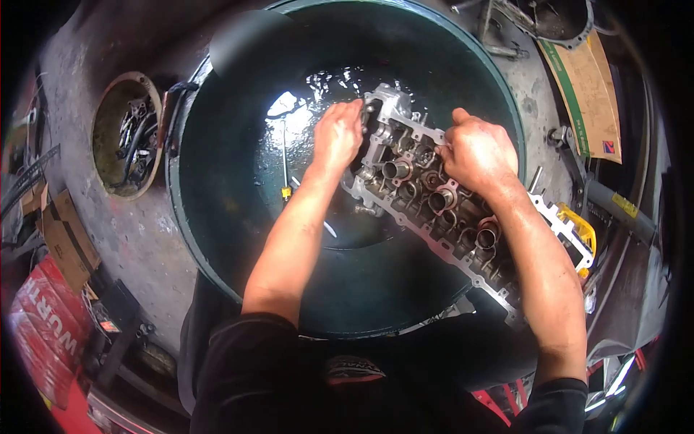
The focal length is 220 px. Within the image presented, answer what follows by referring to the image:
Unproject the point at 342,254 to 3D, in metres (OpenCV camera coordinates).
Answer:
(0.014, 0.081, 0.605)

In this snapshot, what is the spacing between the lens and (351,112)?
0.32 meters

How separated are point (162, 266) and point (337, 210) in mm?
668

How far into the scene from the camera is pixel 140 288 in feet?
2.12

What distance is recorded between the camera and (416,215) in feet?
1.23

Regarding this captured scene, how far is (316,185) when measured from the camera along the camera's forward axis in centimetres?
33.4

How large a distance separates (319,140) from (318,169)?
53 millimetres

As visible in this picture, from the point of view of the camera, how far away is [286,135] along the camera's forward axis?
46.1cm

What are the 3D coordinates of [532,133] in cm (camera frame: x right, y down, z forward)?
(66.3, -31.0, 48.5)

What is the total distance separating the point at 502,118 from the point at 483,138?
0.13 meters

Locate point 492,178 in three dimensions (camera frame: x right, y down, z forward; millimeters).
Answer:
(182, -54, 211)

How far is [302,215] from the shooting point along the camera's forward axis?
0.32 meters

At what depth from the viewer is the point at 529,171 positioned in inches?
21.91

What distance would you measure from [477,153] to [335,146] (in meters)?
0.21

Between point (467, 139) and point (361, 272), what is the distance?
38.6cm

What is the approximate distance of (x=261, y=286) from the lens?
276 mm

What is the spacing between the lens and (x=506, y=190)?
200mm
